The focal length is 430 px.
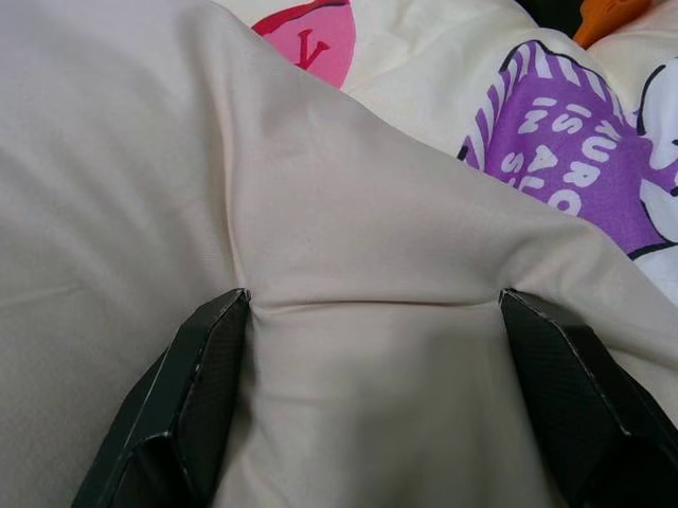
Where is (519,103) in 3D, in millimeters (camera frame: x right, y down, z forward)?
(67, -53, 158)

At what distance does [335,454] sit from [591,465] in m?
0.044

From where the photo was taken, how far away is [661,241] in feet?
0.406

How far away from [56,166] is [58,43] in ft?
0.141

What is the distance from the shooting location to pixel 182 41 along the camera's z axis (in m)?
0.123

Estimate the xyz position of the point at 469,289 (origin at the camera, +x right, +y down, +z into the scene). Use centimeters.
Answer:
(3.1, 1.0, 10.2)

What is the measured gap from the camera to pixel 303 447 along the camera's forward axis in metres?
0.080

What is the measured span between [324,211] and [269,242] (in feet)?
0.051

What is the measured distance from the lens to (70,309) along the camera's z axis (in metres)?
0.085

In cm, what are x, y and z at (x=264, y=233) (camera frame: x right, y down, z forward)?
(-1.8, -0.4, 10.6)

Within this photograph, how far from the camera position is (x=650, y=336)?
0.098 meters

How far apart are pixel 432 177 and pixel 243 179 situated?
0.157 ft

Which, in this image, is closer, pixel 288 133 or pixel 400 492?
pixel 400 492

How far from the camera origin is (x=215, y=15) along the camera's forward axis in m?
0.127

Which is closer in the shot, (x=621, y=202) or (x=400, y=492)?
(x=400, y=492)

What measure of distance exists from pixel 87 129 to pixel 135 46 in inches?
1.22

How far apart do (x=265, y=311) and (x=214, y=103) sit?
60 mm

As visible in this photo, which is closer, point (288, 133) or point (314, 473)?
point (314, 473)

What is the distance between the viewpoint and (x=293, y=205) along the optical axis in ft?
0.348

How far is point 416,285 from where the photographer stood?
0.099 metres

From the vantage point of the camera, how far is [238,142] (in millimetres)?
113
